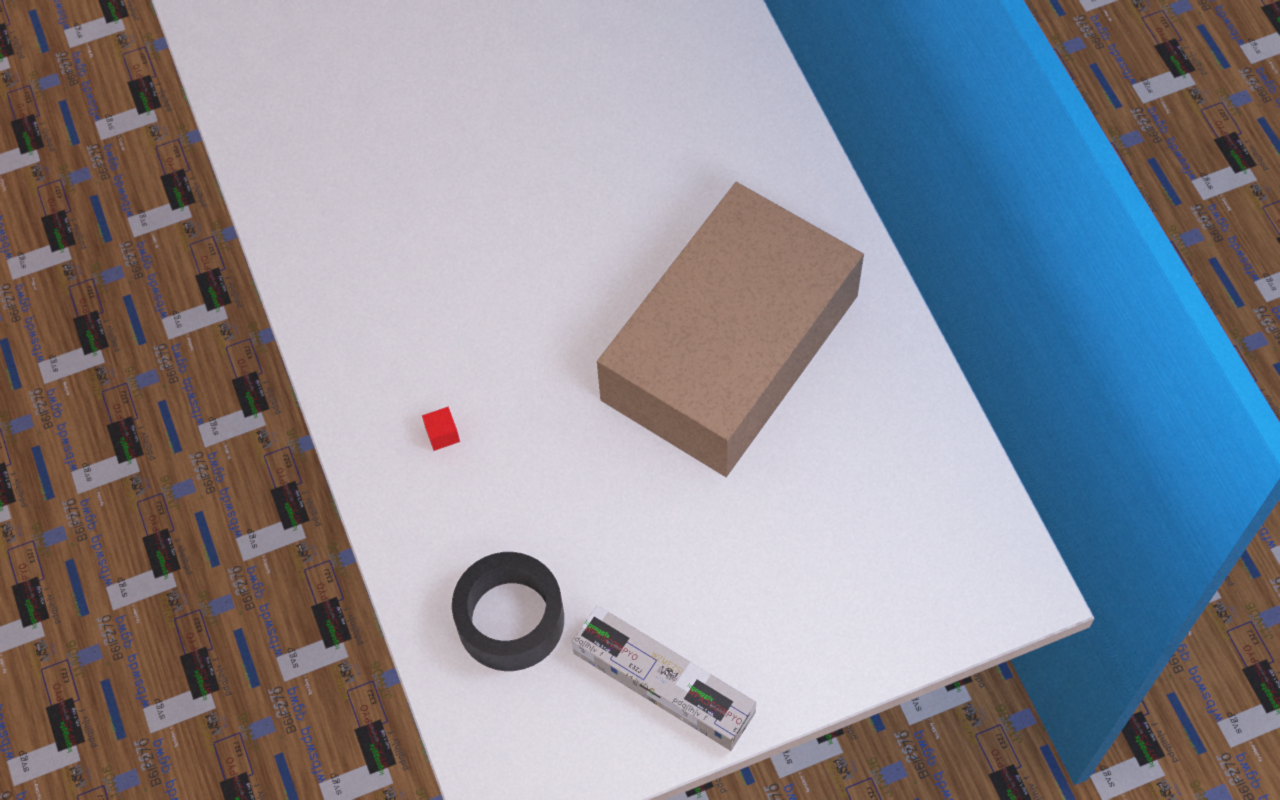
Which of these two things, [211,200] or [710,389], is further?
[211,200]

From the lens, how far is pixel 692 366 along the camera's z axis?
1.97m

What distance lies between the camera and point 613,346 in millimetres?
1982

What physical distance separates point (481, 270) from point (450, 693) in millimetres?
470

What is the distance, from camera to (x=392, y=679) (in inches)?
108.08

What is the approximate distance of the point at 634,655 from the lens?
74.70 inches

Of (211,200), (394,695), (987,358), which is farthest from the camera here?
(211,200)

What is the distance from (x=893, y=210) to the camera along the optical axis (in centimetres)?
251.0

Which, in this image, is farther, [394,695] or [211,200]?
[211,200]

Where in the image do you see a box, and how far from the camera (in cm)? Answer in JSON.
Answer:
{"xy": [664, 677], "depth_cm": 188.7}

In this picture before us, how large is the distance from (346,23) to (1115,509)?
102.0cm

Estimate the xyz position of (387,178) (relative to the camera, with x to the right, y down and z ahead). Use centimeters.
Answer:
(-27.8, -24.4, 218.3)

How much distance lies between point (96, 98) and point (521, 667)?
163.9 cm

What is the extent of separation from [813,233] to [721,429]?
24.1 cm

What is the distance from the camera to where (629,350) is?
1.98 m

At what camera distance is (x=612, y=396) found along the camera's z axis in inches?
79.80

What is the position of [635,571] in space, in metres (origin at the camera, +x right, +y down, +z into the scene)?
(-0.004, 0.171, 1.976)

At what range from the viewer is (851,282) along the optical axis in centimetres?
204.1
